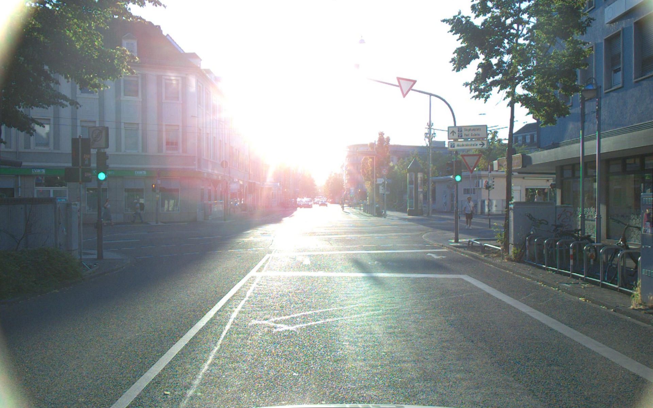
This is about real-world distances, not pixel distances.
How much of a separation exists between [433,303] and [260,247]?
10609 millimetres

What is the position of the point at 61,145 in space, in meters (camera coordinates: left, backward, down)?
(18.81, -38.18, -3.69)

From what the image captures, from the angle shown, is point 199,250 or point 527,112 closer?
point 527,112

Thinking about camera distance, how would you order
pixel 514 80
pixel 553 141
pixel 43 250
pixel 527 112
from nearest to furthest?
pixel 43 250 < pixel 514 80 < pixel 527 112 < pixel 553 141

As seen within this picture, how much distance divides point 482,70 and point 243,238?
453 inches

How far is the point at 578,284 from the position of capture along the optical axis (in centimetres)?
1027

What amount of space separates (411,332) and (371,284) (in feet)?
12.3

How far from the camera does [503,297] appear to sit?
364 inches

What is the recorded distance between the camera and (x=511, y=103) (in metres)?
15.1

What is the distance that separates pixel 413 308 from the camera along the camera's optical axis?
798 cm

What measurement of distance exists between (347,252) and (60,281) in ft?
27.0

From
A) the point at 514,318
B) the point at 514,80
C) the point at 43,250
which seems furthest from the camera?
the point at 514,80

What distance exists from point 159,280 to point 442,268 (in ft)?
21.2

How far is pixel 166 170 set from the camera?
4144cm

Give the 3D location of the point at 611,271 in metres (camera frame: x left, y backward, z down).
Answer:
(-5.36, -10.53, 1.29)

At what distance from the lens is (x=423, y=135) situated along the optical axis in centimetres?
5085

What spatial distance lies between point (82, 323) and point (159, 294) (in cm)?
219

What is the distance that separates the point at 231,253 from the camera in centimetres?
1654

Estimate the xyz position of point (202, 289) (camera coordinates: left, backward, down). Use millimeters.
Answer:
(2342, -9911, 1530)

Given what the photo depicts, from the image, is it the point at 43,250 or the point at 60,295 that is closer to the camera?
the point at 60,295

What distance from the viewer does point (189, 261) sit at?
1466 centimetres

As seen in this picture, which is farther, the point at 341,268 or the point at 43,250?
the point at 341,268

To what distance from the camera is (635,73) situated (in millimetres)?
17200
